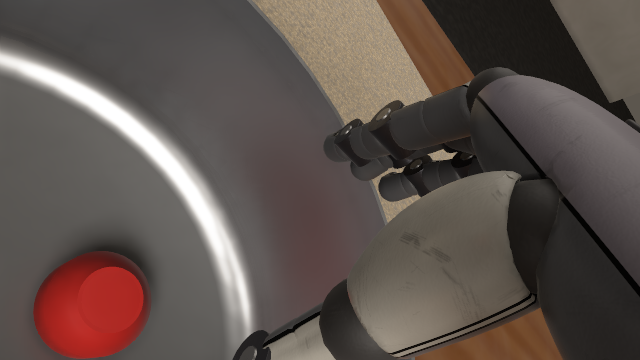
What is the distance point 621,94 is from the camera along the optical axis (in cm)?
468.3

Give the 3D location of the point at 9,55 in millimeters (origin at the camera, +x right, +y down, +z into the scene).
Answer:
(-177, -71, 283)

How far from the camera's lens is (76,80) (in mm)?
304

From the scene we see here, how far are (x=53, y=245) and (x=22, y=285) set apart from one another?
0.026 metres

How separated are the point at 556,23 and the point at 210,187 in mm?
4693

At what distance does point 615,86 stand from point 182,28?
5.289 meters

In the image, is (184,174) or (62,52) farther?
(184,174)

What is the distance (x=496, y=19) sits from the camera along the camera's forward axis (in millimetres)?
3321

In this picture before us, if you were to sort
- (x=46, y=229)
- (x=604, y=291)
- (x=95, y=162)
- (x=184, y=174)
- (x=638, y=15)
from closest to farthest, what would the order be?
(x=604, y=291) → (x=46, y=229) → (x=95, y=162) → (x=184, y=174) → (x=638, y=15)

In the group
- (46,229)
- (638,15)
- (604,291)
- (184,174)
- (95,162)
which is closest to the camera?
(604,291)

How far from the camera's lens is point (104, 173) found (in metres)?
0.310

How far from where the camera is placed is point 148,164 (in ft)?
1.092

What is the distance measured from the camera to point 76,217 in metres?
0.292

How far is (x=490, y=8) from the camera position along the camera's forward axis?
330.3 cm

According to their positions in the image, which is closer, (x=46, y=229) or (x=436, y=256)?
(x=436, y=256)

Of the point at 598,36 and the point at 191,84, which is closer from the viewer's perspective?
the point at 191,84

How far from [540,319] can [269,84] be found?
55.2cm

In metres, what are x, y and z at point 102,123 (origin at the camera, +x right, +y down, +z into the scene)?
(-0.140, -0.036, 0.318)

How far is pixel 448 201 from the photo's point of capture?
3.24 inches

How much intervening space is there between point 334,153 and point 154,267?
0.189m

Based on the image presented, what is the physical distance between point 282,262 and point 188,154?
97 mm

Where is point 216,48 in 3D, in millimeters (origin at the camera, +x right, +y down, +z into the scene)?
(-58, -73, 276)

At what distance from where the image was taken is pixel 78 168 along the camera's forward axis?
0.300m
